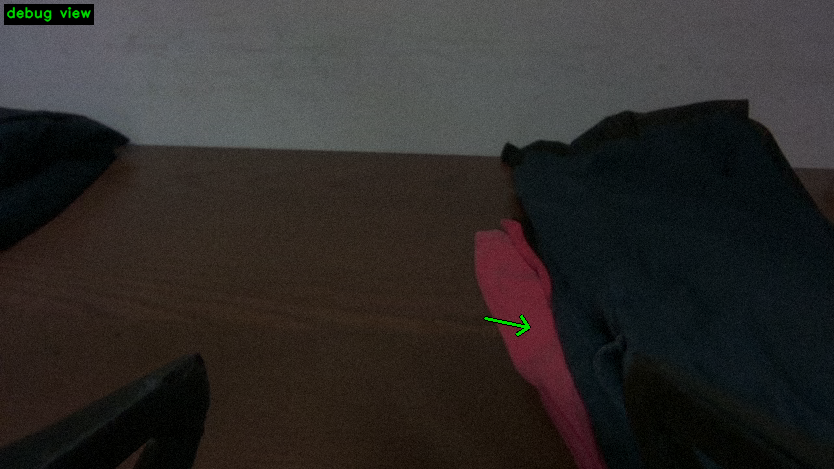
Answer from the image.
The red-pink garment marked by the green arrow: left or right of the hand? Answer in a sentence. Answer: Relative to my fingers, the red-pink garment marked by the green arrow is on my right.
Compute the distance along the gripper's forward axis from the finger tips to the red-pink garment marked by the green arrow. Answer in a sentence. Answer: Measured along the approach axis, the fingertips are short of the red-pink garment marked by the green arrow by 19.3 cm.
